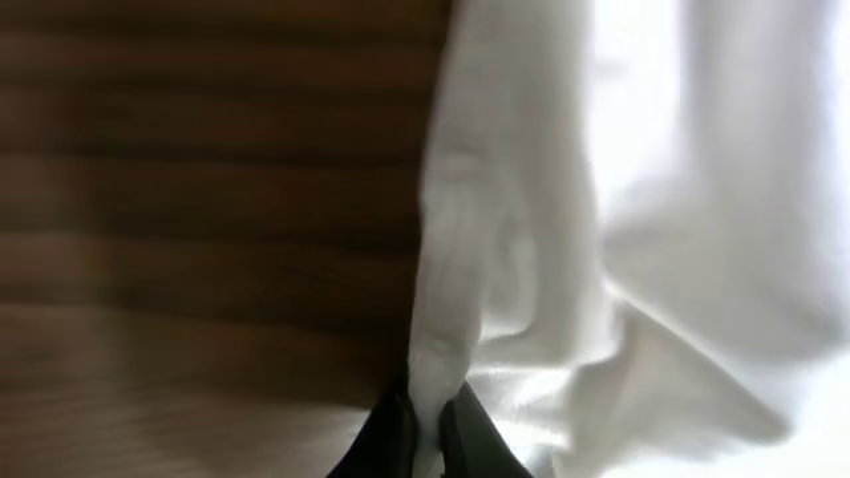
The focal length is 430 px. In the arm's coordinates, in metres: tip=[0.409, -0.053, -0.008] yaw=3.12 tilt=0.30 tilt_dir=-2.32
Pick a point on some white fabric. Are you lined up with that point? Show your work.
White fabric: at (632, 287)
Spot straight below the gripper: (421, 384)
Offset right in the image ≈ 0.053 m
Offset up in the image ≈ 0.019 m
Image right, in the arm's axes = (cos(yaw), sin(yaw)) = (cos(3.12), sin(3.12)) = (-1.000, 0.022)
Image up, in the arm's axes = (-sin(yaw), cos(yaw)) = (-0.022, -1.000)
Move = offset right · image right + offset up · image up = 0.053 · (-1.000, 0.022) + 0.019 · (-0.022, -1.000) = (-0.053, -0.018) m
Goal = tip + move = (0.409, -0.053) + (-0.053, -0.018) = (0.356, -0.071) m
Distance to move = √((-0.053)² + (-0.018)²) = 0.056 m
Lined up (within 0.02 m)? 0.056 ≥ 0.02, so no
